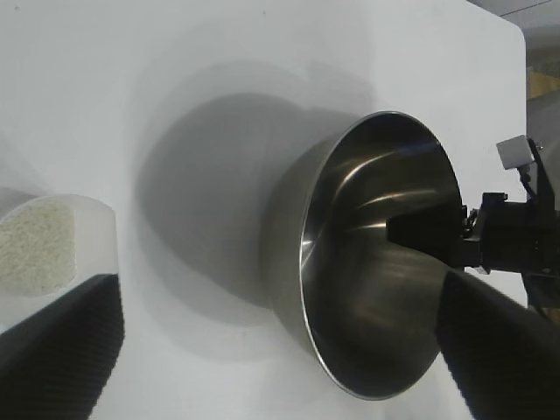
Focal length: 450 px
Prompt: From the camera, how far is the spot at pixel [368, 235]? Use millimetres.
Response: 424

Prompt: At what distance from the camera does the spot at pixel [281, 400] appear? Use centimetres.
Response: 43.3

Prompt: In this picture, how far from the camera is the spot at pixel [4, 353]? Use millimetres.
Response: 81

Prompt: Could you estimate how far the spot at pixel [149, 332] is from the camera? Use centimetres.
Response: 35.0

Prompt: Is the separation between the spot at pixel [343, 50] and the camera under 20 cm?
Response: no

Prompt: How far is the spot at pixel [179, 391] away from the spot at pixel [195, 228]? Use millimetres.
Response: 131

